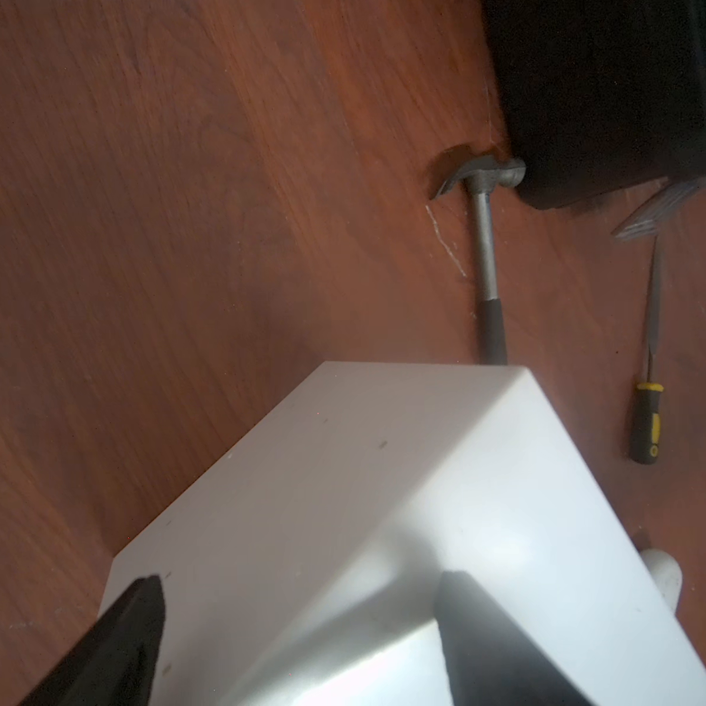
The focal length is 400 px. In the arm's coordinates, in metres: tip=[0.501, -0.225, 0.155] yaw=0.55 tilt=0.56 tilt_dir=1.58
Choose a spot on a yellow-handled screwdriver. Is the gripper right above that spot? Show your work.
Yellow-handled screwdriver: at (648, 393)
Where the gripper would land: (233, 455)
Error right in the picture ~ 0.338 m
Error up in the picture ~ 0.023 m
Picture right, in the arm's axes = (cos(yaw), sin(yaw)) = (cos(0.55), sin(0.55)) = (0.853, 0.523)
Picture up, in the arm's axes = (-sin(yaw), cos(yaw)) = (-0.523, 0.853)
Move = error right * picture right + error up * picture up = 0.338 * (0.853, 0.523) + 0.023 * (-0.523, 0.853) = (0.276, 0.196) m
New position = tip + move = (0.501, -0.225) + (0.276, 0.196) = (0.777, -0.029) m
Distance to move = sqrt(0.276**2 + 0.196**2) = 0.339 m
Lined up (within 0.02 m)? 0.339 >= 0.02, so no
